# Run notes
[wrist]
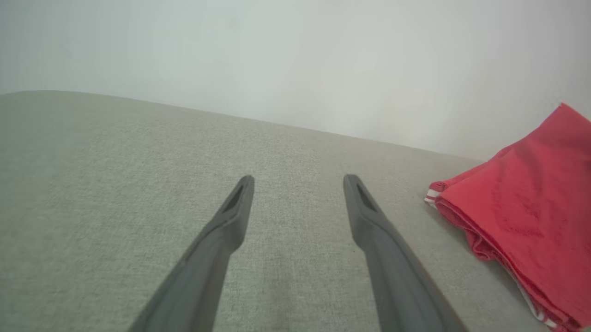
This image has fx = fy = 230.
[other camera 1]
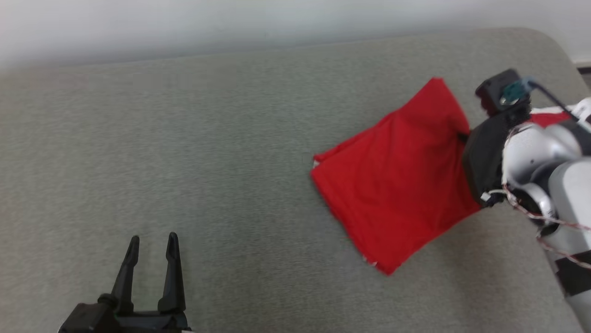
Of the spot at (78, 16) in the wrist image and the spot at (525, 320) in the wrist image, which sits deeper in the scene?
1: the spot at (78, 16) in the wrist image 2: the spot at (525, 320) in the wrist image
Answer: 1
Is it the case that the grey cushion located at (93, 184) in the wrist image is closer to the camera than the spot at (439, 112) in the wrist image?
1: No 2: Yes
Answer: 2
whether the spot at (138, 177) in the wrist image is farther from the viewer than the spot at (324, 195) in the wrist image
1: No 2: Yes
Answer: 1
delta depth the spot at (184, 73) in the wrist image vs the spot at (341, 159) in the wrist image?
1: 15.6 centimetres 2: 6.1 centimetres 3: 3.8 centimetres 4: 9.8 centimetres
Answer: 1
